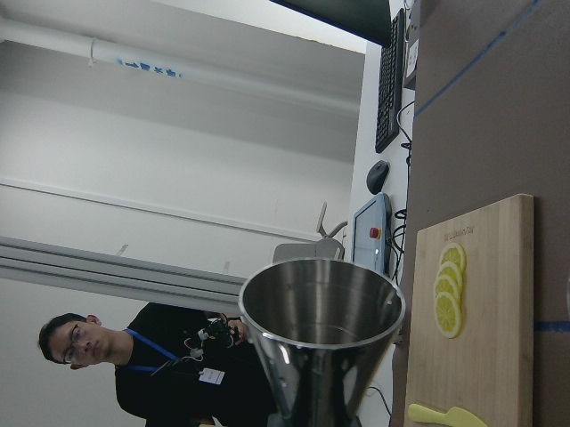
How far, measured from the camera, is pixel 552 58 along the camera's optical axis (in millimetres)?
468

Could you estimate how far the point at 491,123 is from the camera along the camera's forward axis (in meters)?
0.565

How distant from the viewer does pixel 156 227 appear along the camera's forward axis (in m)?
2.580

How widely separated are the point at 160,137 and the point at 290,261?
8.910 feet

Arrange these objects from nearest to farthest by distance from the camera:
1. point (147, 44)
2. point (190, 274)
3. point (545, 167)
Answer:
point (545, 167), point (190, 274), point (147, 44)

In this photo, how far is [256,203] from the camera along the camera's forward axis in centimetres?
272.3

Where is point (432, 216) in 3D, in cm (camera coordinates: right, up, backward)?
(24.1, -0.1, -68.0)

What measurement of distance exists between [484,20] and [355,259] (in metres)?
0.762

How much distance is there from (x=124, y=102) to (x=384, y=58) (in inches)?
76.87

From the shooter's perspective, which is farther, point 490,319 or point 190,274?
point 190,274

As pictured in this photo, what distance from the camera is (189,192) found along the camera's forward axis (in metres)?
2.665

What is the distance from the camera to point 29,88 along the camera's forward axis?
8.717ft

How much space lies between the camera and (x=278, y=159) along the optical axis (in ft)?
9.243

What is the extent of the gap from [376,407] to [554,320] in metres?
0.683

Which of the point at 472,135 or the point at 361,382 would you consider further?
the point at 472,135

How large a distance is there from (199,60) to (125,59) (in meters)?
0.429

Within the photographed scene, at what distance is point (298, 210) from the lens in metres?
2.760

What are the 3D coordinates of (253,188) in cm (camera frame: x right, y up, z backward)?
(-21.1, 18.4, -274.2)

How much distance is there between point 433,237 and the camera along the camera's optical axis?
0.629 m

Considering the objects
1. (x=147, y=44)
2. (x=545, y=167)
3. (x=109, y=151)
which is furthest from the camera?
(x=109, y=151)

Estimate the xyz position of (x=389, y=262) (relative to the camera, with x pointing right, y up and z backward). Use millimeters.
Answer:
(263, -119, -1046)

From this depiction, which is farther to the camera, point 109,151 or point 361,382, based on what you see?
point 109,151

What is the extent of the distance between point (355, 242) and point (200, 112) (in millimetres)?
1882
